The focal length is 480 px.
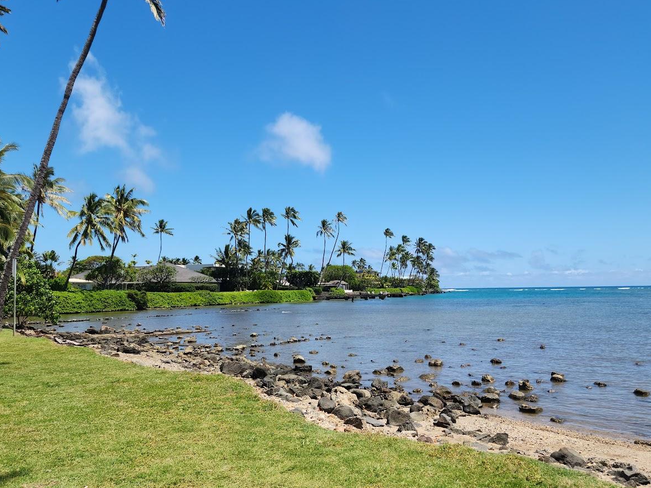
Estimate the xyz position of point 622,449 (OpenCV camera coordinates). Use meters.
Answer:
(6.86, 4.73, 10.14)

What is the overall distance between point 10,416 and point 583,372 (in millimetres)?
20982

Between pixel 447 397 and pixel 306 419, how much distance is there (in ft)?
24.5

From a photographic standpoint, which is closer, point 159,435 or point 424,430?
point 159,435

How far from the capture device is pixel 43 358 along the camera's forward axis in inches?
636

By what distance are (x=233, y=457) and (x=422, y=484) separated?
2809mm

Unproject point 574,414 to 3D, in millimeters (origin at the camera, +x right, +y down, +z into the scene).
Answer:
(7595, 5207, 13586)

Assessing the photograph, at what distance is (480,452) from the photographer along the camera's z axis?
24.6 ft

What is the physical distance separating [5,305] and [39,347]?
1512cm

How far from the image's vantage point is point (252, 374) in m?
16.2

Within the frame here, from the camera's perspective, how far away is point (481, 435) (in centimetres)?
1050

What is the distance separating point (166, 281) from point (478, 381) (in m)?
68.8

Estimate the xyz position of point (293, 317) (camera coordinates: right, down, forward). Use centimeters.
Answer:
(-360, 866, 5522)

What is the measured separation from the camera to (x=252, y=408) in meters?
9.93

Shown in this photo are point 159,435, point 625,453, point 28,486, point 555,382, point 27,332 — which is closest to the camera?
point 28,486

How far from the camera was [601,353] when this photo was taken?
2568 cm

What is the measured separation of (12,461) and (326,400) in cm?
683

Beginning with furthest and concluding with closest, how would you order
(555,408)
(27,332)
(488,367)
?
(27,332) → (488,367) → (555,408)

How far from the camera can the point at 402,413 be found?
11076mm

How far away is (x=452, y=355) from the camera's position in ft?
86.1

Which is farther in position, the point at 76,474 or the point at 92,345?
the point at 92,345

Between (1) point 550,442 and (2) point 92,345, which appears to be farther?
(2) point 92,345

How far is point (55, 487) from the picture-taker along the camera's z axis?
584 cm
